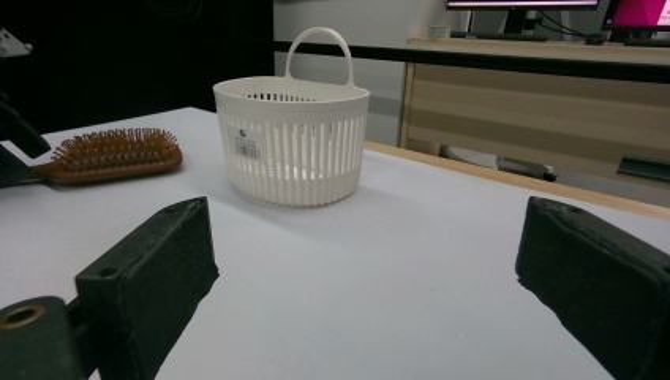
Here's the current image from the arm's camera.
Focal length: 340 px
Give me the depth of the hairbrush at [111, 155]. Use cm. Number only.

38.0

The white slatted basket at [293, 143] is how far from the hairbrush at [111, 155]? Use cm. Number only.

22.8

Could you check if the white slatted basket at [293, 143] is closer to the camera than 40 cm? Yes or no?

Yes.

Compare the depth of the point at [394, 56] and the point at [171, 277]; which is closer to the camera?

point at [171, 277]

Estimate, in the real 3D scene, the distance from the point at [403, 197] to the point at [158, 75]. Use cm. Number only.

144.1

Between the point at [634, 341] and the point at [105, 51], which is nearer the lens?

point at [634, 341]

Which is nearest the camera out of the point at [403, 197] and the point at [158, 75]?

point at [403, 197]

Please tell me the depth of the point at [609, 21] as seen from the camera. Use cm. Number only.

127.9

